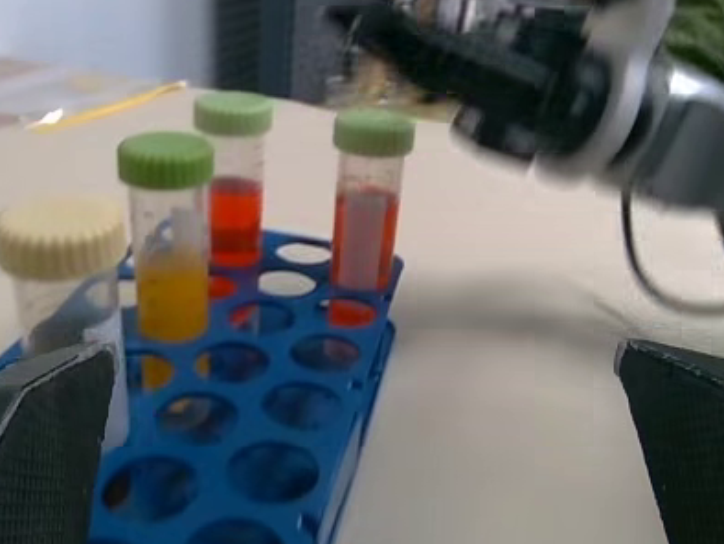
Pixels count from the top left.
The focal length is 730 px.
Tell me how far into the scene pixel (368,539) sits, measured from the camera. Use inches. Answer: 9.8 in
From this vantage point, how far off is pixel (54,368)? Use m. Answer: 0.081 m
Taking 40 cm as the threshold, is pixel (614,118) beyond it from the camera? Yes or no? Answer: no
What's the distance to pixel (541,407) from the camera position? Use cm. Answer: 33.1 cm
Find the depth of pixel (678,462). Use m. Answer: 0.089 m
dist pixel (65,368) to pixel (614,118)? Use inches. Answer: 11.1 in
